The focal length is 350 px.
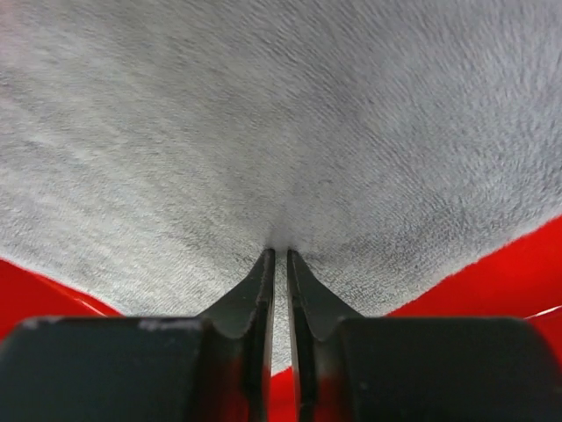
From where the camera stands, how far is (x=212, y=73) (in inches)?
4.28

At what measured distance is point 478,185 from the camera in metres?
0.127

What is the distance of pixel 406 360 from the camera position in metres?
0.032

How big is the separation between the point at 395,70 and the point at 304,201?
0.056 m

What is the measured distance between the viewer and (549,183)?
123mm

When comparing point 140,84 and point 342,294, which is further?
point 342,294

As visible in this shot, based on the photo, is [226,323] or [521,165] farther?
[521,165]

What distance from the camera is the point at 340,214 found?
0.455ft

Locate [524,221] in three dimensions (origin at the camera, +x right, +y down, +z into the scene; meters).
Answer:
(0.095, 0.002, 0.134)

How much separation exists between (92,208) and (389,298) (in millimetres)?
143

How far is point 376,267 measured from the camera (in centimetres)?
15.5

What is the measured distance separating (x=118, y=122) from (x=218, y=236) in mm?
59

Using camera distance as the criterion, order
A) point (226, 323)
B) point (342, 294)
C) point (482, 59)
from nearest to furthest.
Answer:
1. point (226, 323)
2. point (482, 59)
3. point (342, 294)

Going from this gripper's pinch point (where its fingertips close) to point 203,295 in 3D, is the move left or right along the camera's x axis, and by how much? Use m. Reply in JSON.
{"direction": "left", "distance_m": 0.039}

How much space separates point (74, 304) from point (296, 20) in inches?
8.43

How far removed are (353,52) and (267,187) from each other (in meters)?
0.056

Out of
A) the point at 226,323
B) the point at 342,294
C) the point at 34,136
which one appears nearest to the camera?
the point at 226,323

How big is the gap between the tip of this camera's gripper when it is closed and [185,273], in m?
0.050

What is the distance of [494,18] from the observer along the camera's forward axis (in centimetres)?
9.5

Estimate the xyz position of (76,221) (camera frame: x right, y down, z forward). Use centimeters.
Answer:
(-9.4, 0.3, 15.4)

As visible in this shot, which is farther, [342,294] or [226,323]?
[342,294]

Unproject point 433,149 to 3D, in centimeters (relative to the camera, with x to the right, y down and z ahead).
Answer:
(5.2, -2.3, 11.9)

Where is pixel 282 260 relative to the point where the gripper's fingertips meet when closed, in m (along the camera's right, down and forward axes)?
(0.001, 0.001, 0.005)

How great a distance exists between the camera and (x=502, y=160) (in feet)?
0.393

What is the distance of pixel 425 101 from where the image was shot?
11.0 cm

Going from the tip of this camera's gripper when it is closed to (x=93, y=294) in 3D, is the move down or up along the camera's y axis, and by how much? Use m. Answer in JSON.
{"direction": "down", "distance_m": 0.024}

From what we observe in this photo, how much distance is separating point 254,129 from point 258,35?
0.097 feet
